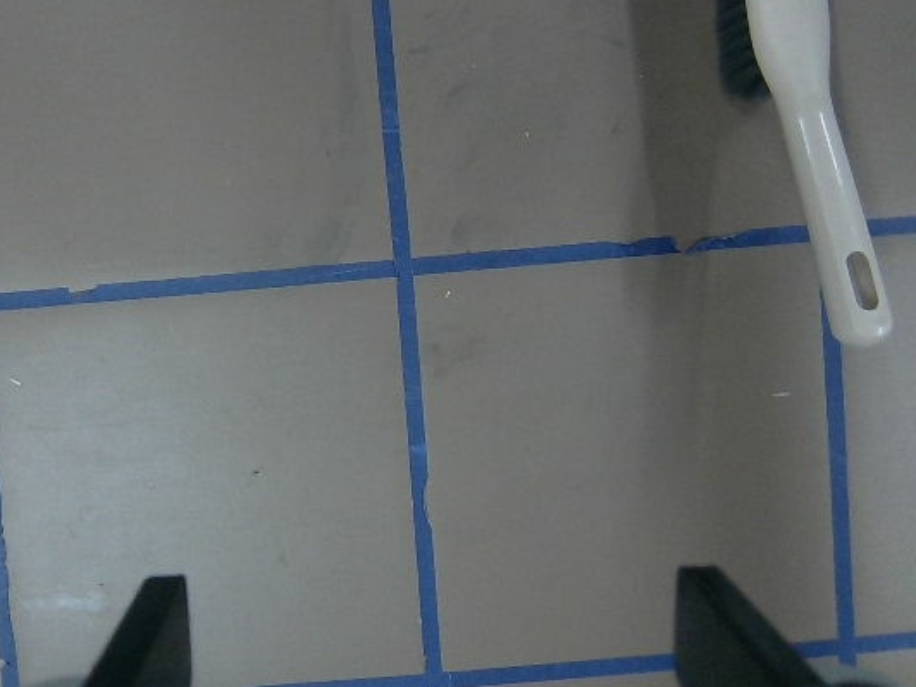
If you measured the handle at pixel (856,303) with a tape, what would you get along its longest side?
Around 119 mm

